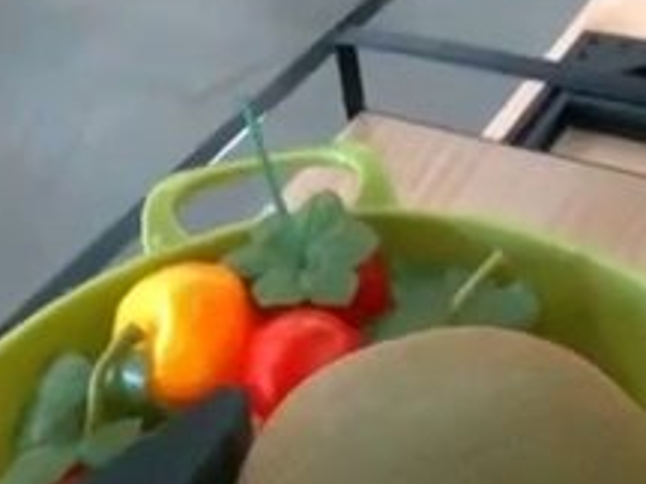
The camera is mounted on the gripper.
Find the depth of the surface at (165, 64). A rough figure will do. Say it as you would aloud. Two hundred forty-five centimetres.
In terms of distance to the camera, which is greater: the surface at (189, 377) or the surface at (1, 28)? The surface at (1, 28).
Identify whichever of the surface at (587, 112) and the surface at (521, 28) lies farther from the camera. The surface at (521, 28).
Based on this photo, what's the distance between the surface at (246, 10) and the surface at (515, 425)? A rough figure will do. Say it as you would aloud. Two hundred sixty-three centimetres.
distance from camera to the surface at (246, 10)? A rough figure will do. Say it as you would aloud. Two hundred sixty-two centimetres.
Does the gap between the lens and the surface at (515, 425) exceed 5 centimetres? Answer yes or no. Yes.
